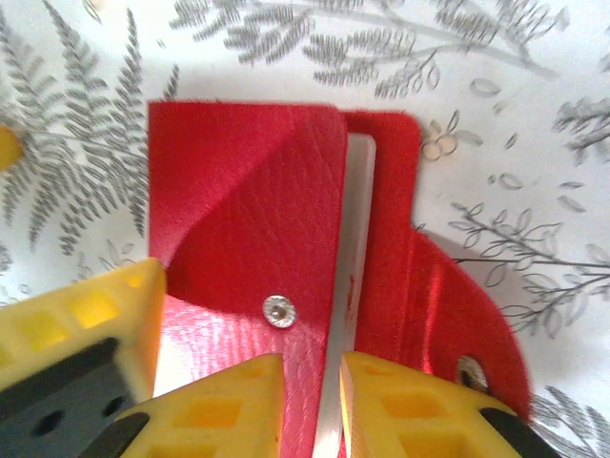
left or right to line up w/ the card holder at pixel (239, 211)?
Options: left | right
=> left
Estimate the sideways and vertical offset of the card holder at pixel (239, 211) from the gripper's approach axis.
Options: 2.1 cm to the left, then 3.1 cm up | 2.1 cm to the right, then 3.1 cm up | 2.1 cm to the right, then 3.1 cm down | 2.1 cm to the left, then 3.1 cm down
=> 2.1 cm to the left, then 3.1 cm up
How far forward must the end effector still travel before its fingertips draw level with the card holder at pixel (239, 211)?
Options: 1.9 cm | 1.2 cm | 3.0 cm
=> 3.0 cm
